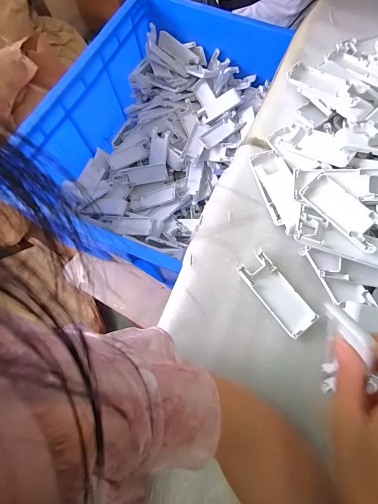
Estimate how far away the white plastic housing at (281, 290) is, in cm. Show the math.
Edge pixels: (240, 263), (302, 334)
Physical size ≈ 11.0 cm
Size in the image = √((302 - 240)² + (334 - 263)²) = 94 px
Focal length ≈ 290 px
Distance = focal length × physical size / size in the image = 290 × 11.0 / 94 = 33.9 cm
